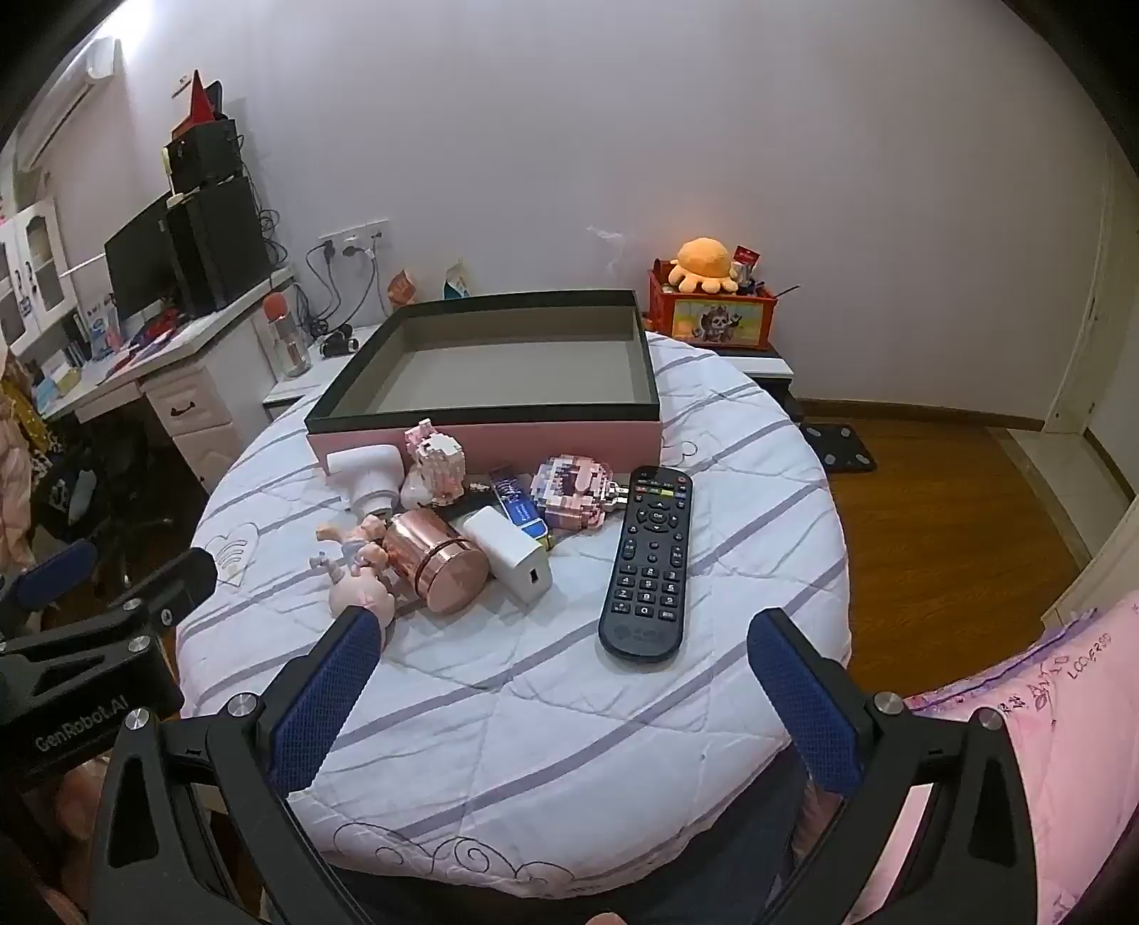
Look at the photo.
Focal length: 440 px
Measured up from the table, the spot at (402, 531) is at 34 millimetres.
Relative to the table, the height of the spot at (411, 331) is 23 millimetres.
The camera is 222 millimetres above the table.
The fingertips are 105 millimetres off the table.
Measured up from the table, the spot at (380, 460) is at 35 millimetres.
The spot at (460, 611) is 0 millimetres above the table.
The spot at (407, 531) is 35 millimetres above the table.
